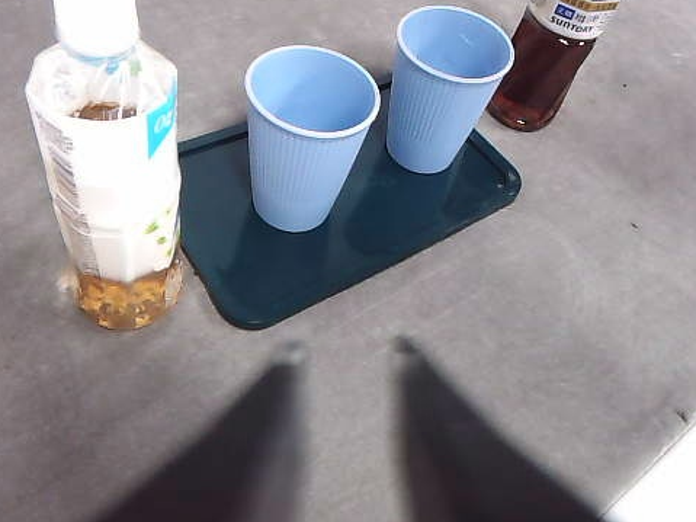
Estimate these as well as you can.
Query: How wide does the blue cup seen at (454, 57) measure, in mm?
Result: That'd be about 69 mm.
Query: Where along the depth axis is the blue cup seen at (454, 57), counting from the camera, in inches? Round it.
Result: 20 in or so.
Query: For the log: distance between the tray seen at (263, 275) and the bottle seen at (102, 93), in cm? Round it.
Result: Close to 19 cm.
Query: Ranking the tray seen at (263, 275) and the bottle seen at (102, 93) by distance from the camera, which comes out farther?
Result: Farther: the tray
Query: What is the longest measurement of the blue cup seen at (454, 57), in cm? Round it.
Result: About 12 cm, I think.
